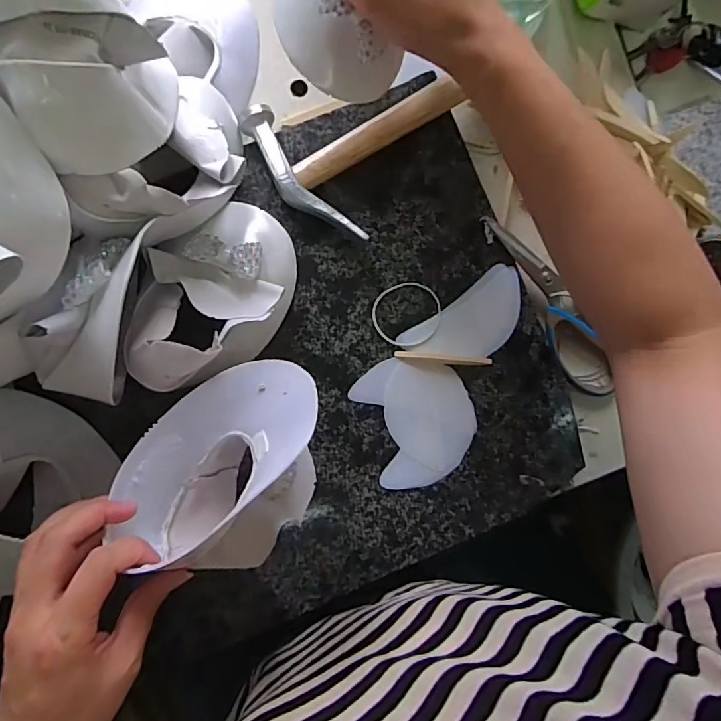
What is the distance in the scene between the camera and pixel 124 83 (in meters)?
0.280

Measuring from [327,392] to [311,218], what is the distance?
14.8cm

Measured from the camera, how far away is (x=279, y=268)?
40.4 cm

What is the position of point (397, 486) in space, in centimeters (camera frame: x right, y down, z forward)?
(3.1, 10.7, 41.7)

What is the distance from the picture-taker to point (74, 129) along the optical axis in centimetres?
27.1

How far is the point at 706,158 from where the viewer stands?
0.446 meters

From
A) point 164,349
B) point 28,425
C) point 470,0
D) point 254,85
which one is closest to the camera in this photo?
point 470,0

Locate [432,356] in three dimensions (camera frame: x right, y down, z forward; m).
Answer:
(0.061, -0.003, 0.416)

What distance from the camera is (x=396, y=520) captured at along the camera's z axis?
0.417 metres

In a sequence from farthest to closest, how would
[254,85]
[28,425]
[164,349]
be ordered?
[254,85]
[28,425]
[164,349]

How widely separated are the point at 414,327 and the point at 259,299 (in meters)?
0.132

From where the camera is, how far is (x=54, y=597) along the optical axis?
0.267m

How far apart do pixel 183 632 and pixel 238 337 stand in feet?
0.796

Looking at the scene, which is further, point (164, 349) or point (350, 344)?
point (350, 344)

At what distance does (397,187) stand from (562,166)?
0.169 metres

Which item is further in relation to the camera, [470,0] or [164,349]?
[164,349]

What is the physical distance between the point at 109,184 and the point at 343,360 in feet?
0.695

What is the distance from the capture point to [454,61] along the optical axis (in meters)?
0.278

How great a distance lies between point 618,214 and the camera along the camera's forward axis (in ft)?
0.878

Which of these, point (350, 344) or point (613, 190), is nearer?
point (613, 190)

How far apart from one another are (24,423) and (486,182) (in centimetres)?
42.5

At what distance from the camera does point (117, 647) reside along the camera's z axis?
281 millimetres

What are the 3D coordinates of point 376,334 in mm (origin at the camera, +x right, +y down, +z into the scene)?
(14, -22, 417)
